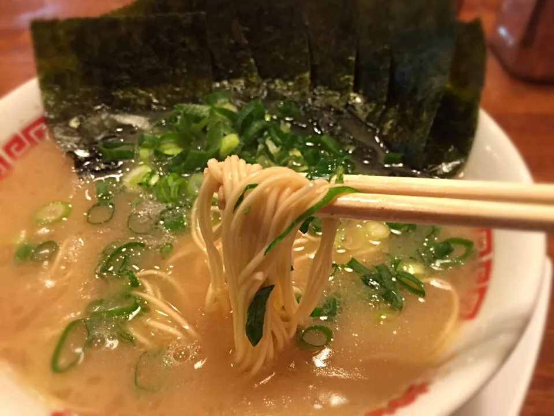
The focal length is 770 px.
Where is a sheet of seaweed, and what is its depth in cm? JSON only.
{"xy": [116, 70], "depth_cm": 39.4}
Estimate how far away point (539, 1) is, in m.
0.456
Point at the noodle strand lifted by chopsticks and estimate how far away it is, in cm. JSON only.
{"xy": [253, 246], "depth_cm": 24.5}
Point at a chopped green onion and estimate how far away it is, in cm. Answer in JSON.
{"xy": [312, 211], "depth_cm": 23.1}
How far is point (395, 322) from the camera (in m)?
0.292
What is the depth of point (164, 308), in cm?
29.6
